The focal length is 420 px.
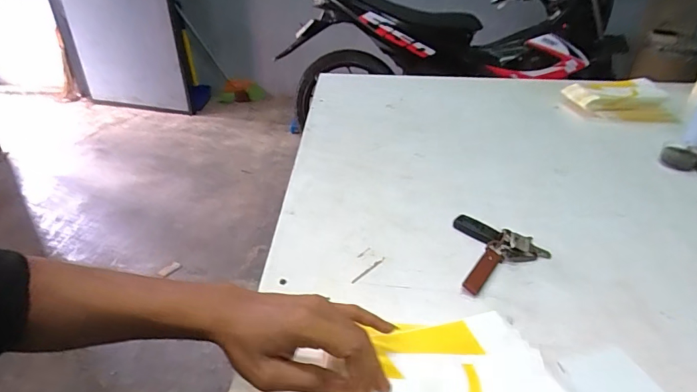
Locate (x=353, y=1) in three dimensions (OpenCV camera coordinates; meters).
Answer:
(0.022, -0.923, 1.968)

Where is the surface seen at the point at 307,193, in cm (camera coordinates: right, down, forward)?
(-6.8, -0.3, 69.2)

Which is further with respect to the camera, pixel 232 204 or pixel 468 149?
pixel 232 204

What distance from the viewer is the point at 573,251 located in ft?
1.84

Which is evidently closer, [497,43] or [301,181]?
[301,181]

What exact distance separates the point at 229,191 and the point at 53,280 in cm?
175.5

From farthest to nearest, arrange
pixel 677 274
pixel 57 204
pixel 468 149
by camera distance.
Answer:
pixel 57 204, pixel 468 149, pixel 677 274

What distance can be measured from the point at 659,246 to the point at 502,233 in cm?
21.9

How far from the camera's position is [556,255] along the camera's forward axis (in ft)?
1.81

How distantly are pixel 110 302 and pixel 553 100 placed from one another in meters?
0.98

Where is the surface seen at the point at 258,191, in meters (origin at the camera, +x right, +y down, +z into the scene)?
(-0.444, -0.020, 2.068)

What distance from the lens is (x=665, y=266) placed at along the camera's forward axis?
1.749 ft

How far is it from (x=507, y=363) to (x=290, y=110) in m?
2.68

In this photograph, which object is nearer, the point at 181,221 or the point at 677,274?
the point at 677,274

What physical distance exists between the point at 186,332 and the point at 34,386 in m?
1.20

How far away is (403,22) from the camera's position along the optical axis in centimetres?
176.3

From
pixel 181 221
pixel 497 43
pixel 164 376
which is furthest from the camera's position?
pixel 181 221

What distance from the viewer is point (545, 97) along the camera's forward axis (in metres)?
1.00

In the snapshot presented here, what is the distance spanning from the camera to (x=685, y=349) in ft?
1.41

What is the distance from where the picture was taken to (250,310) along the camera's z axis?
1.109 ft

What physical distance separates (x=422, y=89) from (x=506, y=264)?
682 millimetres

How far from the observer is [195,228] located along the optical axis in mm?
1850

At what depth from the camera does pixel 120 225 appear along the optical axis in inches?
77.74
